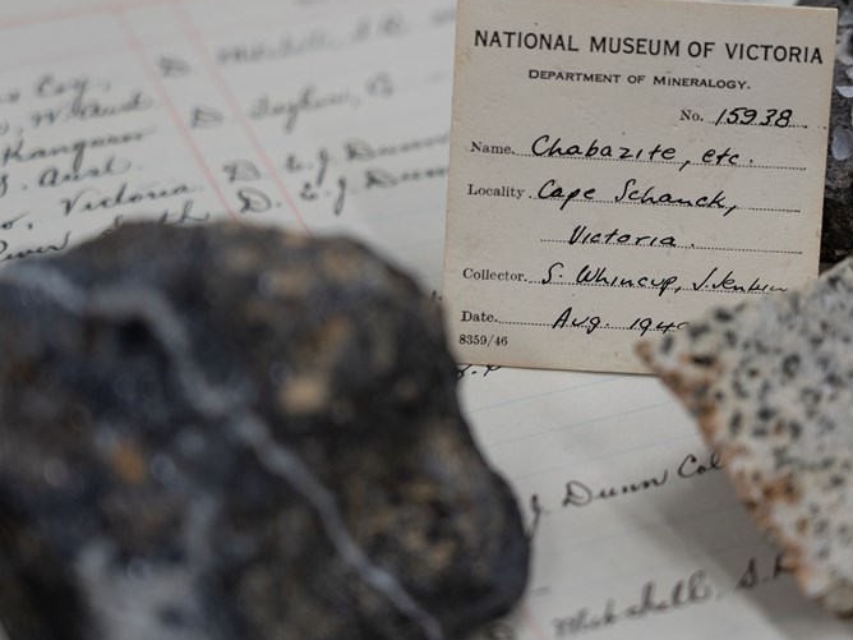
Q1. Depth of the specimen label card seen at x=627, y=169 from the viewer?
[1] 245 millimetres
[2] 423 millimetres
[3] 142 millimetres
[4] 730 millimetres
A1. 2

